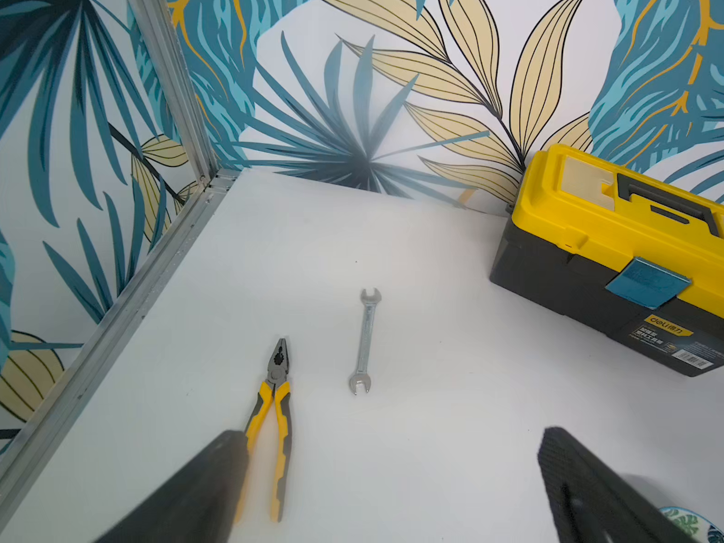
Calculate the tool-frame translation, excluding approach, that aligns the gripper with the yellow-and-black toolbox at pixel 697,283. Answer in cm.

36.0 right, then 9.3 down

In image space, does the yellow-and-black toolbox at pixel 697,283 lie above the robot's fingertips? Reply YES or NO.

YES.

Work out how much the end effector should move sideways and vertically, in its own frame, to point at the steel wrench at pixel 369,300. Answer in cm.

3.3 left, then 16.4 down

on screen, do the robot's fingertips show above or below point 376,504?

Above.

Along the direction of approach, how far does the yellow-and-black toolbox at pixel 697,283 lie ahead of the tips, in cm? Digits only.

25.2

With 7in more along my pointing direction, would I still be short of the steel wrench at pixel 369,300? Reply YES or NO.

YES.

